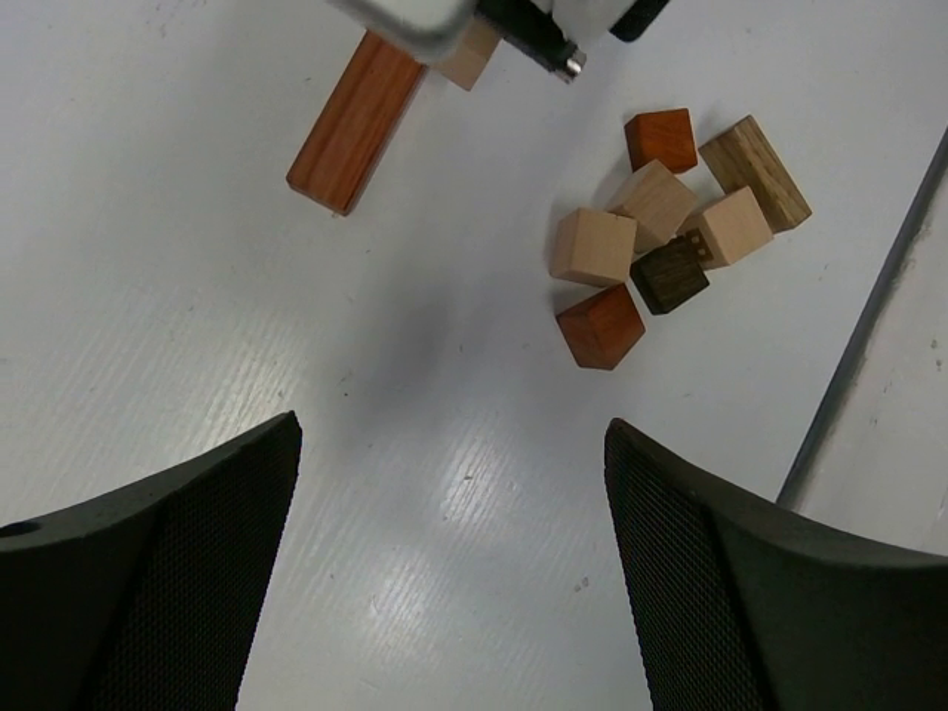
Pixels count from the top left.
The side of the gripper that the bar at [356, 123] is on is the left.
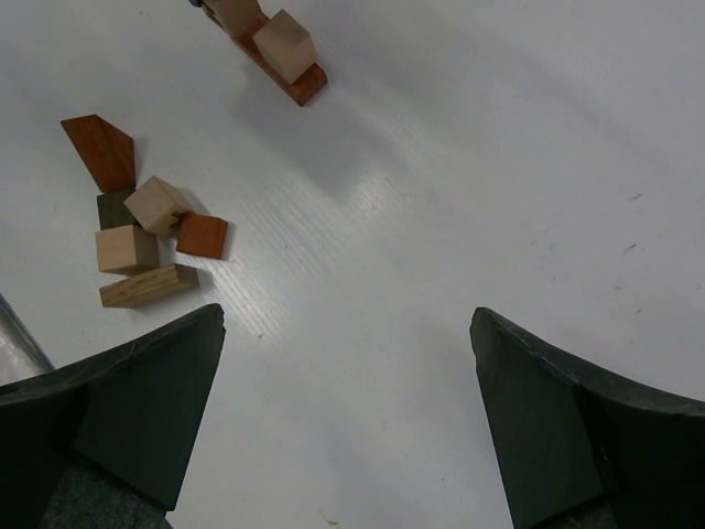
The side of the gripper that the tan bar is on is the left.
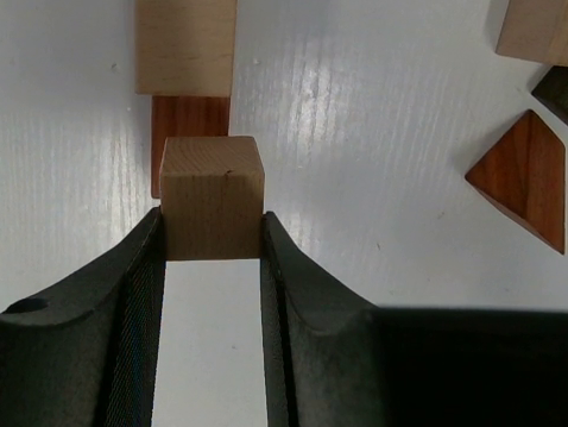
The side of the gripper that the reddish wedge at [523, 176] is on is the right.
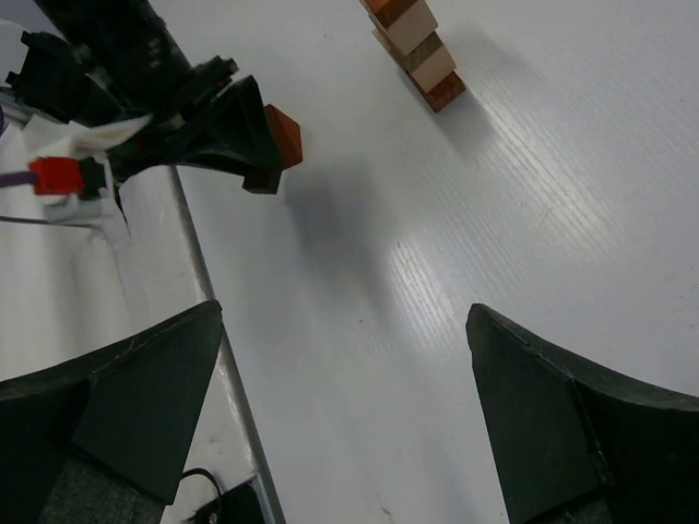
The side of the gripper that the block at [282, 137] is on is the left.
